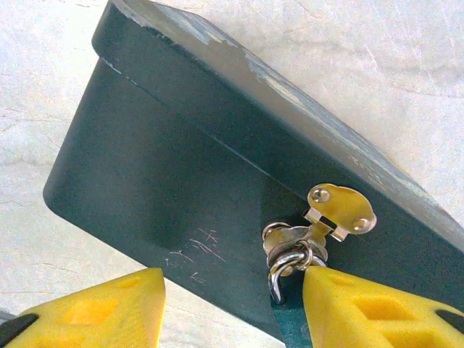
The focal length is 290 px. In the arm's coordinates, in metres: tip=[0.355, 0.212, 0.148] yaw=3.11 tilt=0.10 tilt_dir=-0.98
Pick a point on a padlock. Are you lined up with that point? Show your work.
Padlock: pixel (289, 328)
Where the gripper would land: (234, 263)
Gap right in the image ≈ 0.020 m
Gap up in the image ≈ -0.019 m
Image right, in the arm's axes = (cos(yaw), sin(yaw)) = (cos(3.11), sin(3.11)) = (-1.000, 0.032)
Image up, in the arm's axes = (-sin(yaw), cos(yaw)) = (-0.032, -1.000)
Move = gap right × image right + gap up × image up = 0.020 × (-1.000, 0.032) + (-0.019) × (-0.032, -1.000) = (-0.019, 0.020) m
Goal = tip + move = (0.355, 0.212) + (-0.019, 0.020) = (0.336, 0.232) m
Distance to move = √((-0.019)² + 0.020²) = 0.028 m
Lined up (within 0.02 m)? 0.028 ≥ 0.02, so no
